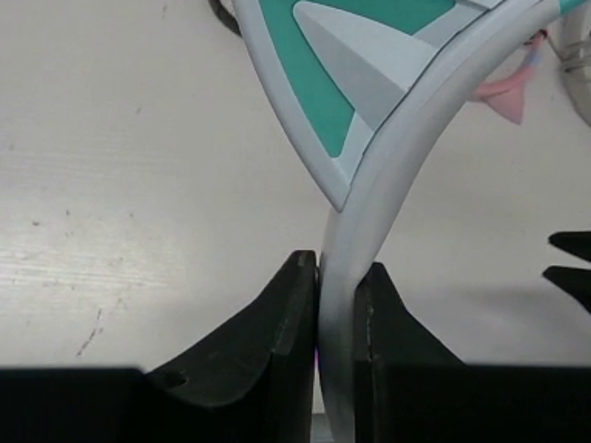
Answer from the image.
Query: Can you tell how far the white headband at column 384, row 172 is from the camera? I need it in inches. Roughly is fine.
Result: 5
Query: Q: distance between the white headband at column 384, row 172 and the surface at column 34, row 113? I need it in inches. Roughly is fine.
Result: 20
Query: How much farther off is the surface at column 466, row 16 than the surface at column 243, row 378? I need it in inches. Roughly is fine.
Result: 1
Query: I need to know if the surface at column 34, row 113 is closer than 14 inches to the camera. (yes/no)
Result: No.
Query: Seen from the camera, which is farther off, the surface at column 275, row 79 or the surface at column 82, row 93?
Result: surface at column 82, row 93
Query: Based on this photo, what's the distance between the surface at column 466, row 16 and the surface at column 243, row 378? I need it in inches. Roughly is fine.
Result: 3
